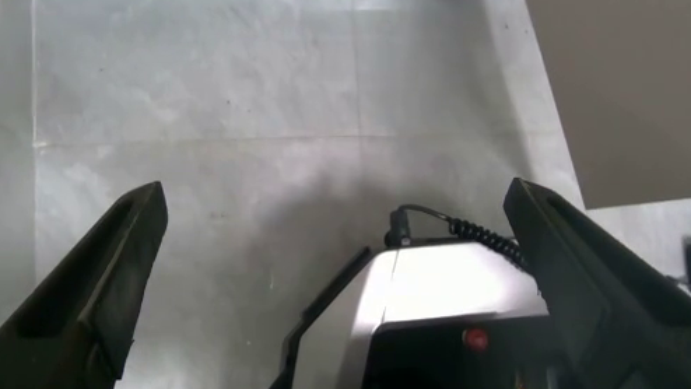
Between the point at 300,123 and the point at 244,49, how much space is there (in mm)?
159

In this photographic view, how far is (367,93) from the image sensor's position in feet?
2.675

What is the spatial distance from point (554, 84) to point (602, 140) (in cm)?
11.7

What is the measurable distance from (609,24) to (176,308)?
725mm

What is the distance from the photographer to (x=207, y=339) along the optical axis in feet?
2.309

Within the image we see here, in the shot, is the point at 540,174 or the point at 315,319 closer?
the point at 315,319

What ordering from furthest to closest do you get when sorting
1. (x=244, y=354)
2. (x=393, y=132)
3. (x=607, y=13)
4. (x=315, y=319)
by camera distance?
1. (x=393, y=132)
2. (x=244, y=354)
3. (x=607, y=13)
4. (x=315, y=319)

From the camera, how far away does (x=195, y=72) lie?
2.492 ft

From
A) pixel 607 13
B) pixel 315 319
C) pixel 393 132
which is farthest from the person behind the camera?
pixel 393 132

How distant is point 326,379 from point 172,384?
31.2cm

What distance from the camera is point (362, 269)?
1.785 feet

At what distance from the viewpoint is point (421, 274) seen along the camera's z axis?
1.794ft

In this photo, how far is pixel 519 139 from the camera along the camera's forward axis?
33.82 inches

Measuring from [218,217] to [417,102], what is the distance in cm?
40.2

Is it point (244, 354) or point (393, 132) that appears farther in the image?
point (393, 132)

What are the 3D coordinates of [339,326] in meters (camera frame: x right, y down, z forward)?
(-0.009, 0.157, 0.531)

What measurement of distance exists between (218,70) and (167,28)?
111 millimetres

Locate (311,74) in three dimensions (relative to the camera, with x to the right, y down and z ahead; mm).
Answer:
(-62, -206, 799)

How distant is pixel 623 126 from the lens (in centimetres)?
61.0

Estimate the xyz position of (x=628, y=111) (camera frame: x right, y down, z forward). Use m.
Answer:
(0.349, -0.102, 0.598)

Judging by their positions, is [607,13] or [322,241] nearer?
[607,13]

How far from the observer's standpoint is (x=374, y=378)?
533 millimetres

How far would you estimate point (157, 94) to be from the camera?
743 millimetres
